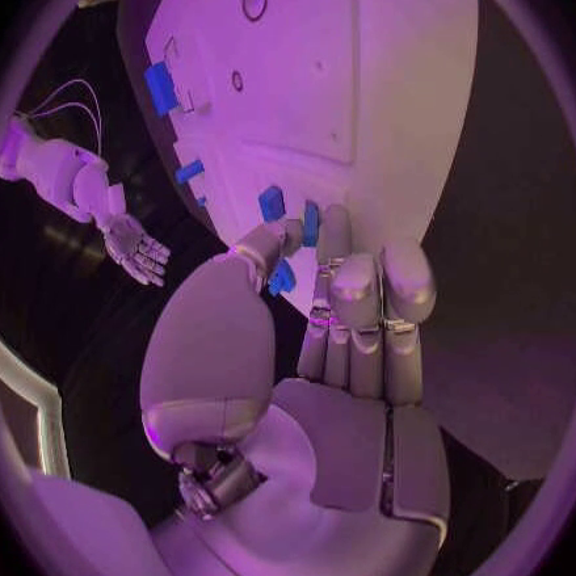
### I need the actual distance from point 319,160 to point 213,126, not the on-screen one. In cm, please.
14

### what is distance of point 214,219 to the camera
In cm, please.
36

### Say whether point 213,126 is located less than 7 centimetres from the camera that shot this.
no

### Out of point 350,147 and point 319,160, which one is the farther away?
point 319,160

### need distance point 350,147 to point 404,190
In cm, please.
3

